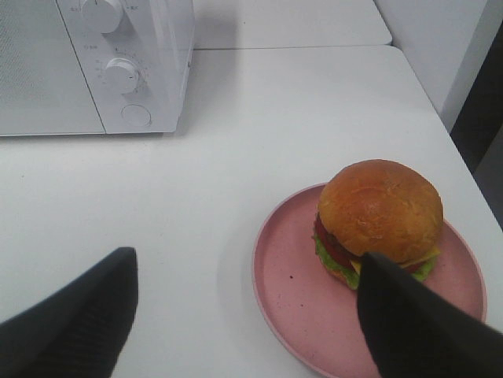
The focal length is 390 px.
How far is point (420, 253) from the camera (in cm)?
31.7
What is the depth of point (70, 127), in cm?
49.9
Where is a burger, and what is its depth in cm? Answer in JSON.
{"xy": [379, 216], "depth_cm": 32.2}
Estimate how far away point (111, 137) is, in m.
0.53
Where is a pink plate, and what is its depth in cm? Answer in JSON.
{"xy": [295, 287], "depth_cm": 37.2}
